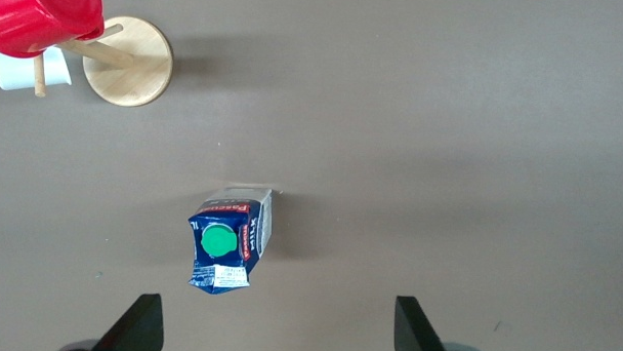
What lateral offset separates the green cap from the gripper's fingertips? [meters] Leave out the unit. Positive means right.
-0.074
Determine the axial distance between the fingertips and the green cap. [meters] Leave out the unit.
0.233
